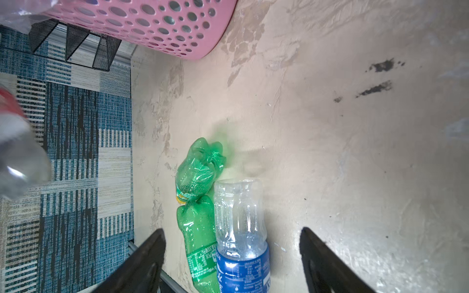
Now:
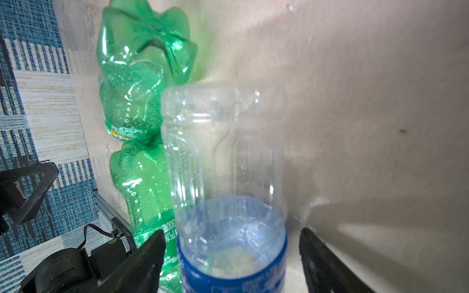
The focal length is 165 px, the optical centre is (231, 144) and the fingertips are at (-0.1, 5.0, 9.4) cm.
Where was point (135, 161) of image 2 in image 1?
[191, 211]
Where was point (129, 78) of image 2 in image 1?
[198, 174]
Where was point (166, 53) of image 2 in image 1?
[214, 163]
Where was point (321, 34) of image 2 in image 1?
[275, 159]
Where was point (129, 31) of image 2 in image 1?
[201, 157]
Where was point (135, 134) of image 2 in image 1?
[192, 196]
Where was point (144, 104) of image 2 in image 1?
[201, 183]
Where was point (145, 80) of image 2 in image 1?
[204, 174]
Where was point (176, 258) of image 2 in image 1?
[212, 268]
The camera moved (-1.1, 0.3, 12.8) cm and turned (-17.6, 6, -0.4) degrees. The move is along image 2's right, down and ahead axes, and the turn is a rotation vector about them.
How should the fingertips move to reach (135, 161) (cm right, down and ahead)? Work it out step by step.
In image 1: (191, 211)
Lens distortion: small
With the camera's turn undone = (191, 211) rotated by (17.6, -6, 0.4) degrees = (175, 158)
Disparity in x = 175 - 135 = 40 px
Pixels from centre = 175 - 231 = -56 px
Depth = (focal length * move right - pixels from centre * move ahead) / disparity = (165 * (-1.1) - (-56) * 12.8) / 40 = (-181.5 - (-716.8)) / 40 = 535.3 / 40 = 13.4 cm
Right of the camera = (x - centre x) * depth / focal length = (135 - 231) * 13.4 / 165 = -7.8 cm
Down from the camera = (y - centre y) * depth / focal length = (161 - 144) * 13.4 / 165 = 1.4 cm
Offset = (right, down, depth) - fingertips = (-7.8, 1.4, 13.4) - (-0.1, 5.0, 9.4) = (-7.7, -3.6, 4.0) cm
Would closing now pinch that exact spot? no
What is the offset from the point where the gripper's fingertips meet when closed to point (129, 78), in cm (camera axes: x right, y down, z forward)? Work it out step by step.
In image 1: (198, 174)
Lens distortion: small
With the camera's turn undone = (198, 174) rotated by (17.6, -6, 0.4) degrees = (180, 123)
Disparity in x = 180 - 129 = 51 px
Pixels from centre = 180 - 231 = -51 px
Depth = (focal length * move right - pixels from centre * move ahead) / disparity = (165 * (-1.1) - (-51) * 12.8) / 51 = (-181.5 - (-652.8)) / 51 = 471.3 / 51 = 9.2 cm
Right of the camera ≈ -5.8 cm
Down from the camera ≈ -3.5 cm
Offset = (right, down, depth) - fingertips = (-5.8, -3.5, 9.2) - (-0.1, 5.0, 9.4) = (-5.7, -8.5, -0.2) cm
Would closing now pinch that exact spot? no
